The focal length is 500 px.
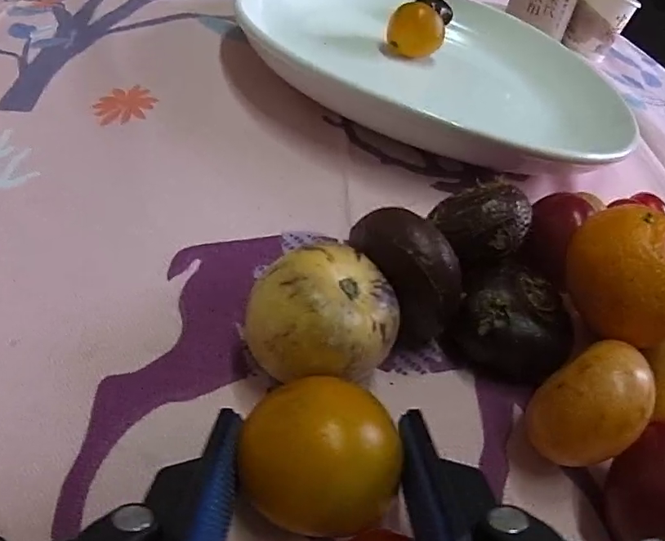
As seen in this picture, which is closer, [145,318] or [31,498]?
[31,498]

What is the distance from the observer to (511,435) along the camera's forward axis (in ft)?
0.473

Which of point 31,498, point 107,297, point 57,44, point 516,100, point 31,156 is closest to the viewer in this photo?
point 31,498

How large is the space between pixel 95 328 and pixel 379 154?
14.7 cm

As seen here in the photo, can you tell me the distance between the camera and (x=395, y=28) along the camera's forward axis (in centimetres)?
29.3

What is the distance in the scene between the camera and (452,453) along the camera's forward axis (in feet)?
0.447

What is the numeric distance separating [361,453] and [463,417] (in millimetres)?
58

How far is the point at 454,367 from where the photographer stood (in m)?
0.158

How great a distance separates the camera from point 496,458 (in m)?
0.137

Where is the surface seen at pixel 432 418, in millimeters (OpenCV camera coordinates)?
(30, 44, 143)

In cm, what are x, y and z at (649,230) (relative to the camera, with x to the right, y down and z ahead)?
(9.5, -1.4, 13.0)

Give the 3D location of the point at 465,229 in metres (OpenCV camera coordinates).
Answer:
(0.045, -0.014, 0.165)

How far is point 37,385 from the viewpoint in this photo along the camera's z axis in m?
0.122

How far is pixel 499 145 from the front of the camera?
193mm

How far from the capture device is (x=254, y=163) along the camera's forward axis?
206 millimetres

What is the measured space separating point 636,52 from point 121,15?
58.6 cm

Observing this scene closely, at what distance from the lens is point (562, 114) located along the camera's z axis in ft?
0.983

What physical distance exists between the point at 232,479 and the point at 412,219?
8.6 cm

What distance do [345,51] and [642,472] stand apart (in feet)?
0.899

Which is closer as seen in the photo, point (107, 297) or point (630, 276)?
point (630, 276)

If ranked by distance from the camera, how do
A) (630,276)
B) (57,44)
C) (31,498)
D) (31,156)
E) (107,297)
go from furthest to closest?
1. (57,44)
2. (31,156)
3. (107,297)
4. (630,276)
5. (31,498)

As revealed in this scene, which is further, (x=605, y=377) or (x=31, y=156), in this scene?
(x=31, y=156)

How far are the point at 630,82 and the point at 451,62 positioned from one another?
0.255 metres
